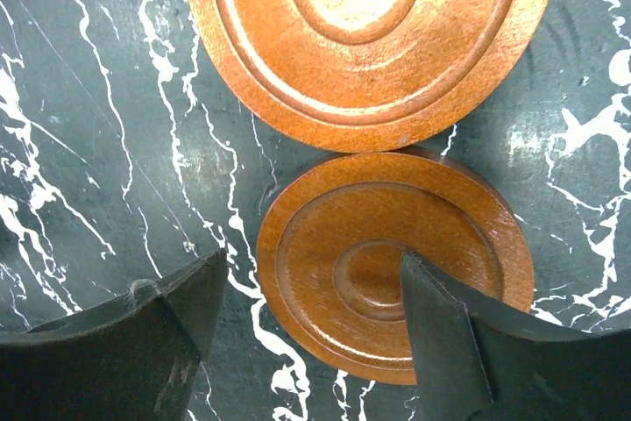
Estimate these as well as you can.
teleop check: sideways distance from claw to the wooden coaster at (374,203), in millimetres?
right by 24
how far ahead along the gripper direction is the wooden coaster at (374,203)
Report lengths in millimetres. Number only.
11
